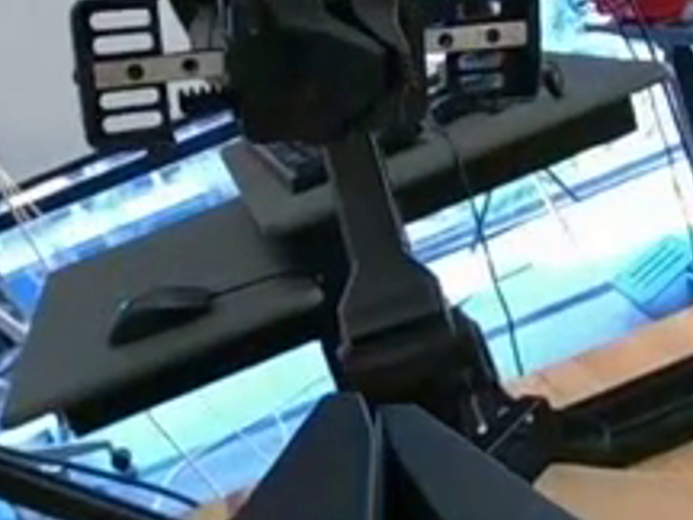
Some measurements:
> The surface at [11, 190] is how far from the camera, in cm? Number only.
334.9
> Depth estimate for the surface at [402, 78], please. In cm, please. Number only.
39.2
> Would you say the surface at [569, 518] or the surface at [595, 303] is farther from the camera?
surface at [595, 303]
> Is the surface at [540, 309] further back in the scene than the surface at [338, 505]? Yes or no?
yes
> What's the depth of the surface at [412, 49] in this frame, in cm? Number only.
41.0
